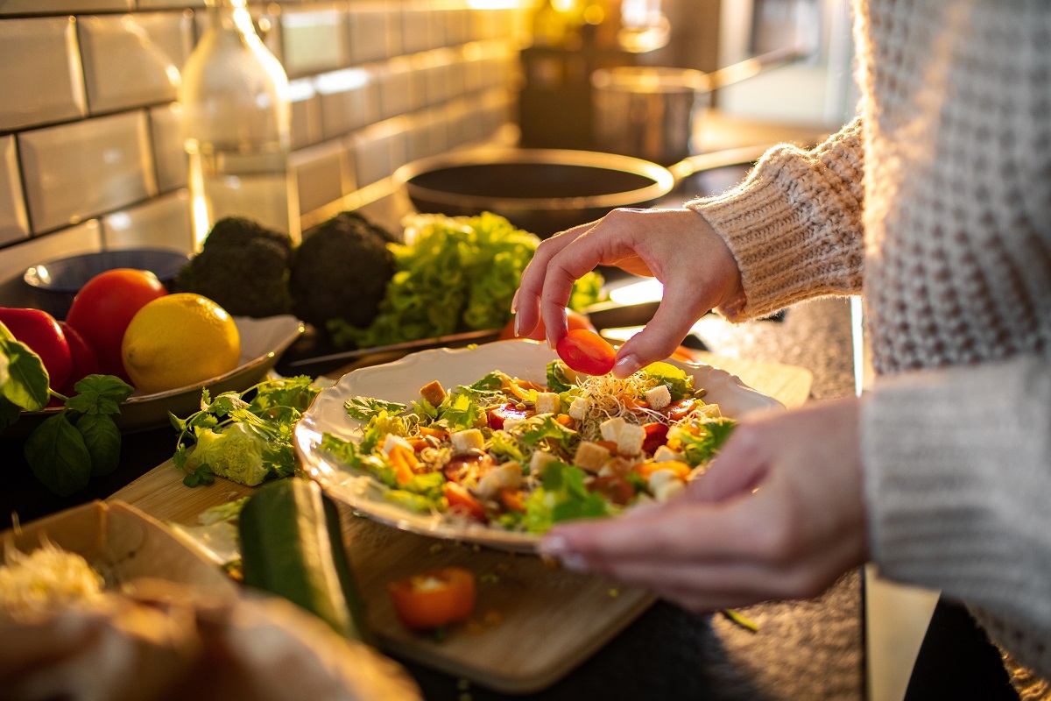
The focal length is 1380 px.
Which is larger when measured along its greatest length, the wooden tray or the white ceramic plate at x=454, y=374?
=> wooden tray
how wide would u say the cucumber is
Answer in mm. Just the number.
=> 54
